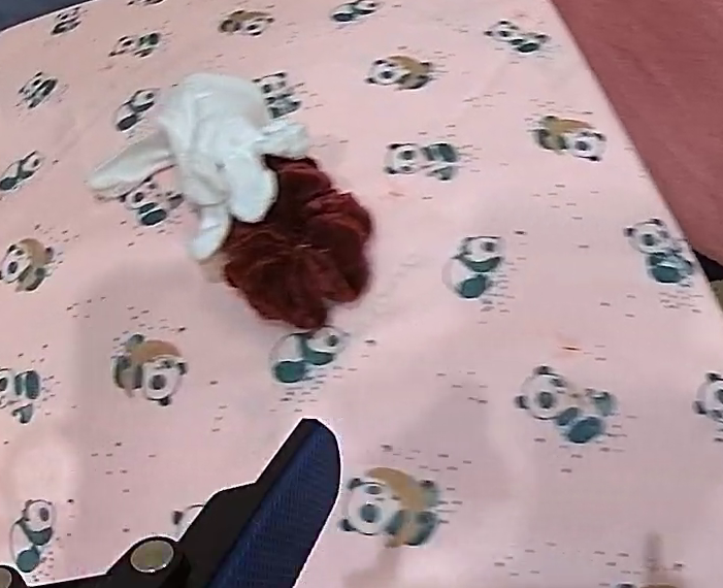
- closest to cam between the pink panda-print cloth at pixel (27,453) and the spot at (595,491)?
= spot at (595,491)
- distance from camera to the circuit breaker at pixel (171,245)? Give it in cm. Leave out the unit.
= no circuit breaker in this image
- Locate a crumpled white tissue and estimate the distance from the camera (cm).
= (212,159), 25.5 cm
- the dark red scrunchie vs the spot at (293,541), which is further away
= dark red scrunchie
